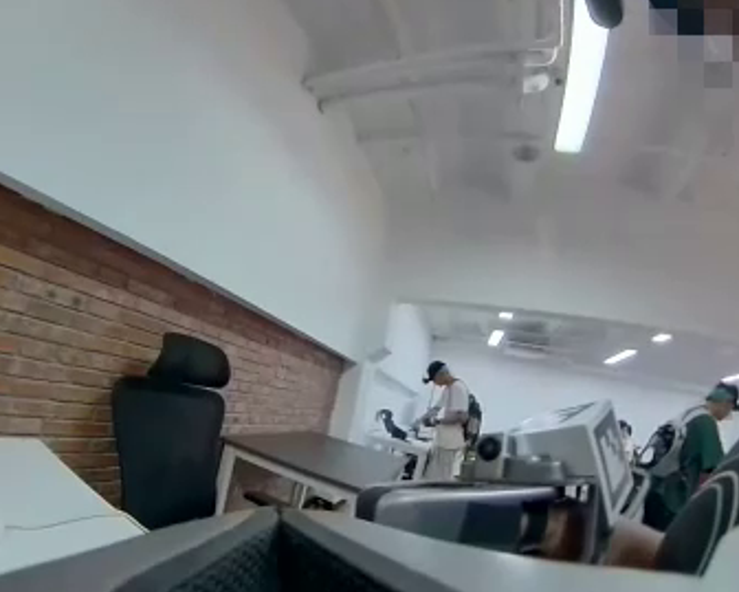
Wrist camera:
> distance camera pixel (311,469)
Estimated at 1.37 m.
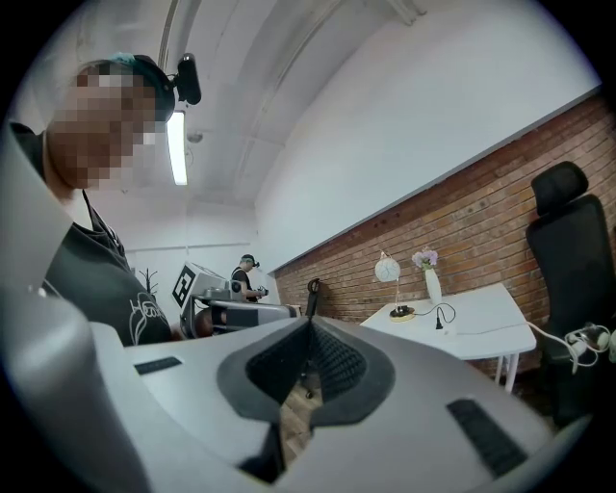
> distance camera pixel (280,183)
Estimated at 2.10 m.
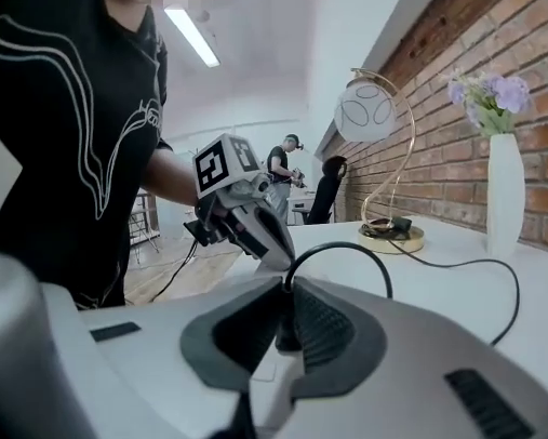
> distance camera pixel (227,136)
Estimated at 0.19 m.
